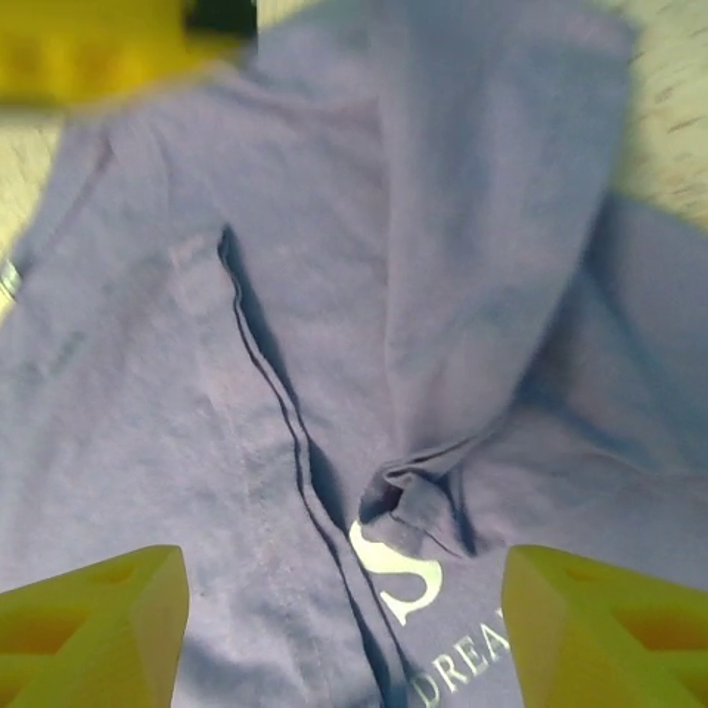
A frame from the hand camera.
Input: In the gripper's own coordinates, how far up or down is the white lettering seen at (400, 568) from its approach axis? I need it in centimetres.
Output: 6.4 down
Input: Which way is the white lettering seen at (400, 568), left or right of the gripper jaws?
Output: right
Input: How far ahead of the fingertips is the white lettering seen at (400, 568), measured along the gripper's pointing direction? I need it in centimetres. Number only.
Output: 6.3
